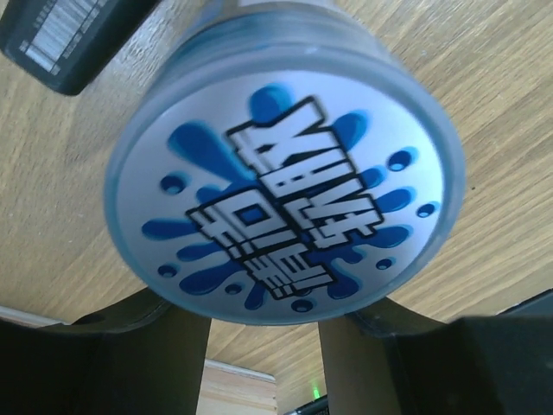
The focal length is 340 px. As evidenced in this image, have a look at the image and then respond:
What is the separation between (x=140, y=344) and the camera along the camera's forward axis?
6.8 centimetres

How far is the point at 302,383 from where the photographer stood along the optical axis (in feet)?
0.875

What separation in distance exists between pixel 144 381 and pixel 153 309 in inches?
0.66

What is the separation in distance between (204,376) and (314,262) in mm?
189

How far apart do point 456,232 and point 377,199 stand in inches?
5.01

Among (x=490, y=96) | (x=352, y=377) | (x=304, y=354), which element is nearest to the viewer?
(x=352, y=377)

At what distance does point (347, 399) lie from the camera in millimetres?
77

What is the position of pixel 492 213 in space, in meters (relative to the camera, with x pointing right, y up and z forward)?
(0.102, -0.001, 0.160)

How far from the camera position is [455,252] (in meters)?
0.177

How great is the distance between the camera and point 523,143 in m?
0.136

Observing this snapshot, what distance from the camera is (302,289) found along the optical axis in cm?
7.4

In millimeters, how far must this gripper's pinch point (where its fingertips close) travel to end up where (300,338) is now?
99

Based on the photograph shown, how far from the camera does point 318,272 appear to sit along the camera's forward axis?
0.072 m

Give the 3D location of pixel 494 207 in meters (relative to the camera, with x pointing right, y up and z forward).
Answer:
(0.102, 0.002, 0.158)

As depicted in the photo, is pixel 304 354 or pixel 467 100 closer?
pixel 467 100

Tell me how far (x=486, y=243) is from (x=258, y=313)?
14.7cm

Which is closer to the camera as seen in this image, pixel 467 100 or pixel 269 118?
pixel 269 118

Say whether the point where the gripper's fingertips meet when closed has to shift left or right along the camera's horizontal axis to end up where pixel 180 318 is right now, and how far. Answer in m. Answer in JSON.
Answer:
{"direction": "left", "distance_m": 0.021}

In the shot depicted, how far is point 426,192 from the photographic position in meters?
0.061

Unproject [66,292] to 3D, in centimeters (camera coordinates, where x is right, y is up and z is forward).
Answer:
(-11.2, -4.3, 17.8)

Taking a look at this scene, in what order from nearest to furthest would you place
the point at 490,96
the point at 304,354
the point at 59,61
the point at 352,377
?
the point at 352,377 < the point at 59,61 < the point at 490,96 < the point at 304,354

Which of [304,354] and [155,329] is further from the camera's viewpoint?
[304,354]

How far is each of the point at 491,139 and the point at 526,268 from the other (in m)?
0.100

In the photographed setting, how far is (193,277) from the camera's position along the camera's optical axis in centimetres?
6.9

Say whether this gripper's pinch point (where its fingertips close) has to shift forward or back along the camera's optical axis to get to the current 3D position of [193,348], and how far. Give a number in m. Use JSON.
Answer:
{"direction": "back", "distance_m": 0.042}

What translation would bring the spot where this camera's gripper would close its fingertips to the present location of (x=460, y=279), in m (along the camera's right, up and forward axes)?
(0.110, -0.020, 0.043)
